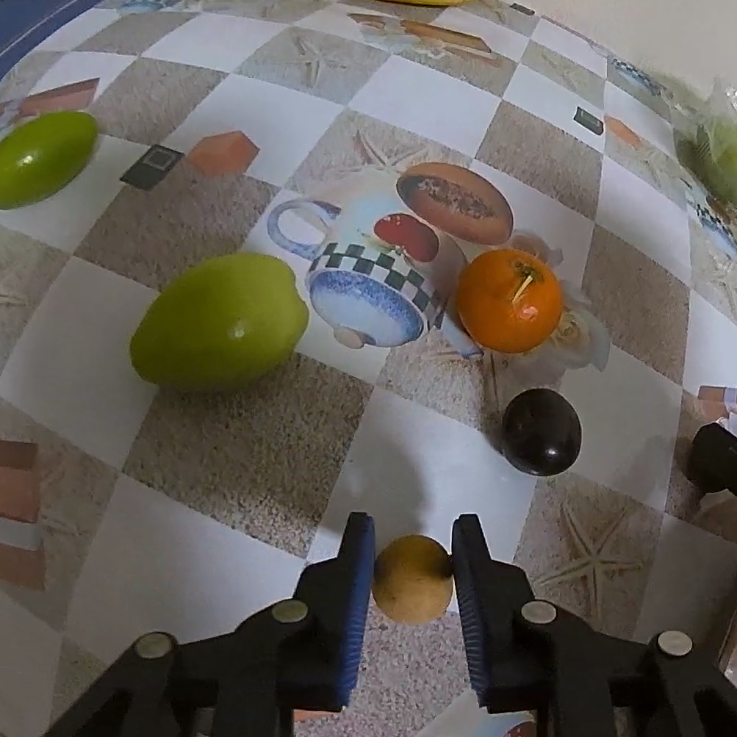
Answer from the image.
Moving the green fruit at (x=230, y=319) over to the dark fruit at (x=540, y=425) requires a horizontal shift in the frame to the right.
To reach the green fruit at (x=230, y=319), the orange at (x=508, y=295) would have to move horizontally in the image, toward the left.
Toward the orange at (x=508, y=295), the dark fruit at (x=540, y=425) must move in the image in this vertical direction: up.
